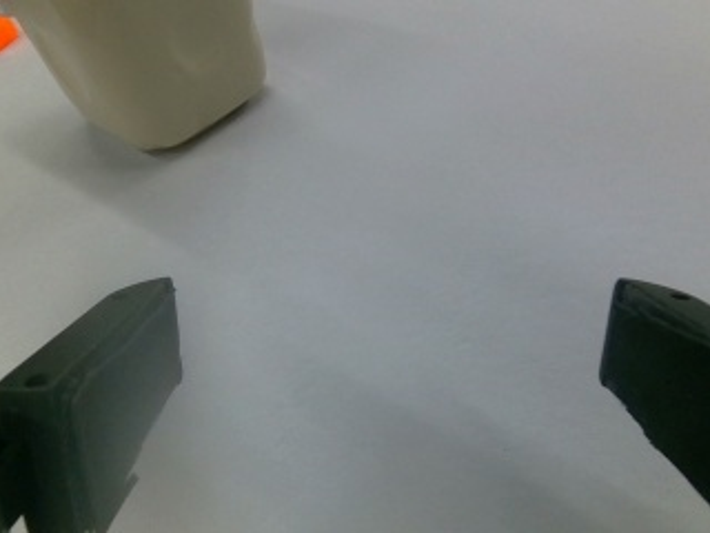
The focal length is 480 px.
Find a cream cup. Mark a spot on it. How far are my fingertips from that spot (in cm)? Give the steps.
Where the fingertips would meet: at (383, 294), depth ≈ 11.2 cm
Cream cup: at (151, 67), depth ≈ 19.0 cm
Ahead = object depth − fingertip depth = 19.0 − 11.2 = 7.8 cm
Right of the fingertips ≈ -8.5 cm
Down from the fingertips ≈ -8.5 cm
Distance = √(ahead² + right² + down²) = √(7.8² + (-8.5)² + (-8.5)²) = 14.3 cm
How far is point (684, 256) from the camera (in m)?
0.16
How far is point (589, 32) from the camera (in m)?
0.26
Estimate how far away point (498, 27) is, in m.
0.27
